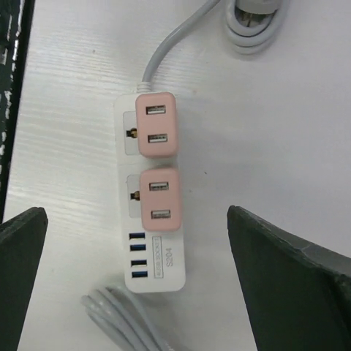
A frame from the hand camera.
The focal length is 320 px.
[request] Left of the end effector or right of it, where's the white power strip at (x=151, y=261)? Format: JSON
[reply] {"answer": "right"}
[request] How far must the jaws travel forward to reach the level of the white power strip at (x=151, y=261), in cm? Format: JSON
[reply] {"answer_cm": 2.5}
